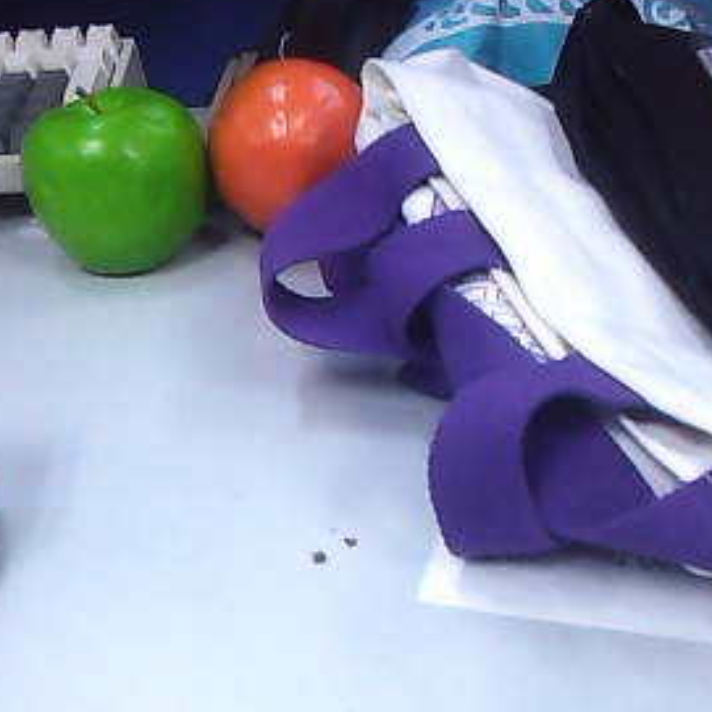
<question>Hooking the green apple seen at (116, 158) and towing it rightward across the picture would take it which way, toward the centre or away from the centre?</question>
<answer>toward the centre</answer>
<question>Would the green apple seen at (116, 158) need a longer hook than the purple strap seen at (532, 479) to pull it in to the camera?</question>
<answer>yes</answer>
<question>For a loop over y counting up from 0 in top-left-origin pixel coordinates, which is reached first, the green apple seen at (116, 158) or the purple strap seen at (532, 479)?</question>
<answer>the green apple</answer>
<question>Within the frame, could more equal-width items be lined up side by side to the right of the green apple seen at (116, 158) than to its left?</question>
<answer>yes</answer>
